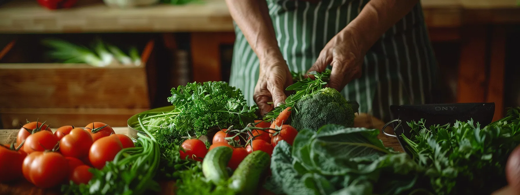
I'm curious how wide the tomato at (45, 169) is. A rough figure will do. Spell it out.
sixty-six millimetres
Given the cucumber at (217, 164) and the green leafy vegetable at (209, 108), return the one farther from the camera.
the green leafy vegetable
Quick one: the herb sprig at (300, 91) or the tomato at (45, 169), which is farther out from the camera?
the herb sprig
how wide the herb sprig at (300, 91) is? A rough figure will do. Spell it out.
forty-five millimetres
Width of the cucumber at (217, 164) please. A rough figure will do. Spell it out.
thirty-four millimetres
